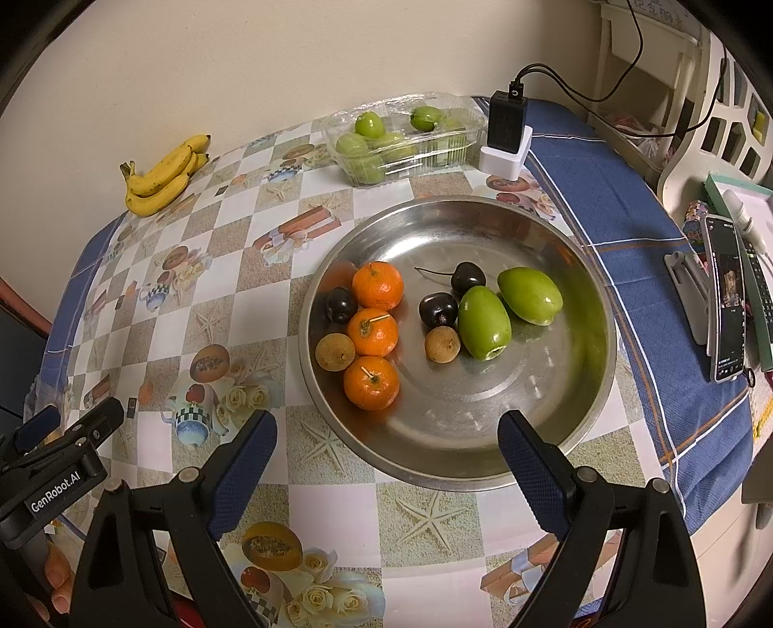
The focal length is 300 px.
From this photo, how wide is the dark cherry at [438, 308] (centimetres)? 2.9
Please tell me the depth of the dark cherry at [438, 308] as seen from the camera. (in centimetres) 21.2
